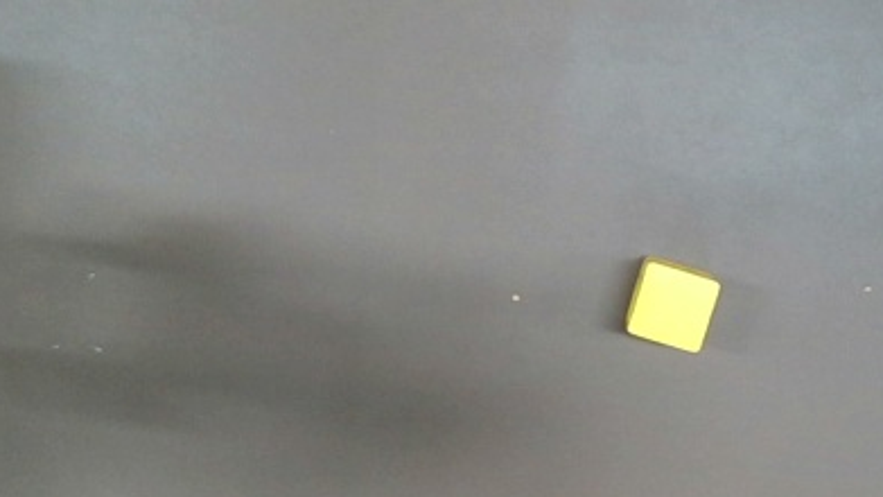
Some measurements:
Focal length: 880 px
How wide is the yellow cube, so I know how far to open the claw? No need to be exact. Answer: 2 inches.
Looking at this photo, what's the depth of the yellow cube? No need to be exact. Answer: 23 inches.
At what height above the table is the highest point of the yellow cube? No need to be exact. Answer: 2 inches.
